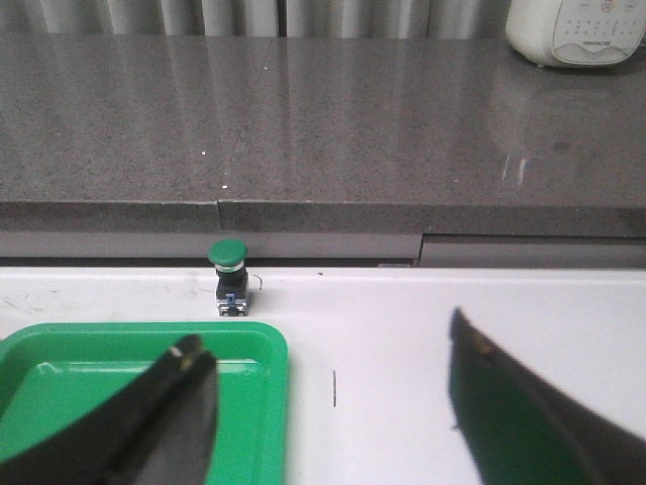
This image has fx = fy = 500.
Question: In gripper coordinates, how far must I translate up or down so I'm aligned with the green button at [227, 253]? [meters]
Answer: 0.121 down

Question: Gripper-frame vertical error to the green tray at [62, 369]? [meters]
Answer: 0.210 down

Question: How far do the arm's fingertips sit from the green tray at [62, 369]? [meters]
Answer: 0.431

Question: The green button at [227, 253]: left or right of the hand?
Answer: left

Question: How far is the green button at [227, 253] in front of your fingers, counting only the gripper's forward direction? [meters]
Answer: 0.351

